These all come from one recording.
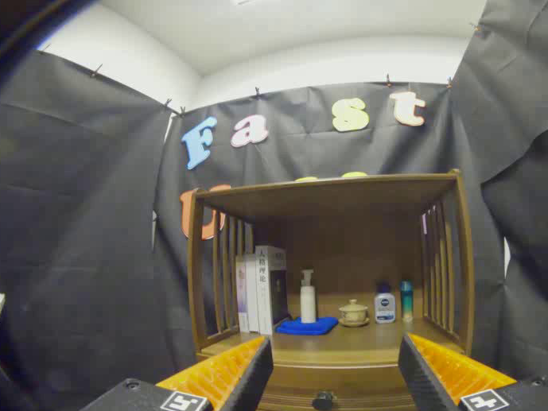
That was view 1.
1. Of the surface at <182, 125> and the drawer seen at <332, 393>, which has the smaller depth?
The drawer seen at <332, 393>, by the look of it.
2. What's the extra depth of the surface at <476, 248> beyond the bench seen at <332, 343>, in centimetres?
Around 34.7 centimetres deeper.
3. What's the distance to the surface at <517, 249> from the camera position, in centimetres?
That's 64.8 centimetres.
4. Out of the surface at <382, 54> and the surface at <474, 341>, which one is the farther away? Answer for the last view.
The surface at <382, 54>, I'd say.
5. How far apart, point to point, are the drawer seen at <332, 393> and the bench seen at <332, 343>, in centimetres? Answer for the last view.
roughly 16.1 centimetres
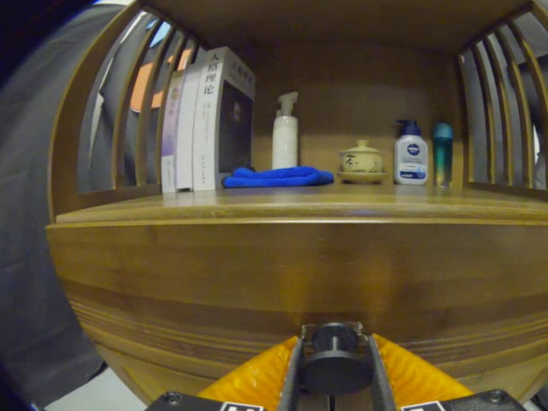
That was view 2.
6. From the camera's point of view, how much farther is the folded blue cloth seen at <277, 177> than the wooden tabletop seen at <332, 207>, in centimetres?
About 22.6 centimetres.
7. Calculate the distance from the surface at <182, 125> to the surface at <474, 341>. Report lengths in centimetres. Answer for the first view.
My estimate is 219.5 centimetres.
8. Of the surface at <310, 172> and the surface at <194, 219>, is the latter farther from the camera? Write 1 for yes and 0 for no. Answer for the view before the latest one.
0
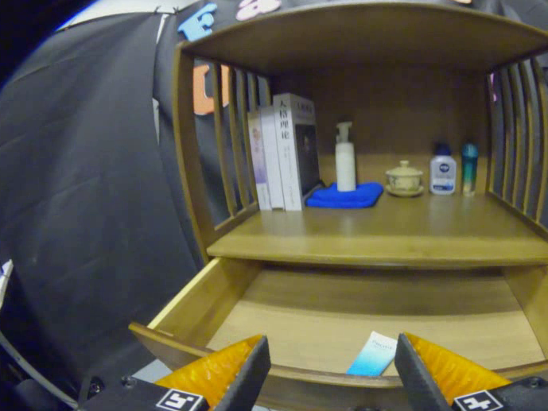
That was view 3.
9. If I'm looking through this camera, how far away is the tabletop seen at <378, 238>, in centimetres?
The tabletop seen at <378, 238> sits about 31.9 centimetres away.
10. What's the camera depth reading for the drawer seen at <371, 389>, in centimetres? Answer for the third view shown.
11.9 centimetres, roughly.
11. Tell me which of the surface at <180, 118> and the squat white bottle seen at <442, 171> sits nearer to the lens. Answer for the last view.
Looks like the surface at <180, 118>.
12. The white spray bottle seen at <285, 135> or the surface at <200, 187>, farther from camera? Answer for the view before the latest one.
Looks like the white spray bottle seen at <285, 135>.
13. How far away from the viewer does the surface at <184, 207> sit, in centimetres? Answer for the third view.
Looks like 114.5 centimetres.
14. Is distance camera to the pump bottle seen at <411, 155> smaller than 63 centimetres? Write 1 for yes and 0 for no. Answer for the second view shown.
1
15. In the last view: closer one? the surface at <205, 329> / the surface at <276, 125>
That would be the surface at <205, 329>.
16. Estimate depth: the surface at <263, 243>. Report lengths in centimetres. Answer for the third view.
Roughly 36.8 centimetres from the viewpoint.
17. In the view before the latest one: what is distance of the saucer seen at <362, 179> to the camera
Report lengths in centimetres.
I'd estimate 37.8 centimetres.
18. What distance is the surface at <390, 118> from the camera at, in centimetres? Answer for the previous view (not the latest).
Estimated at 42.2 centimetres.
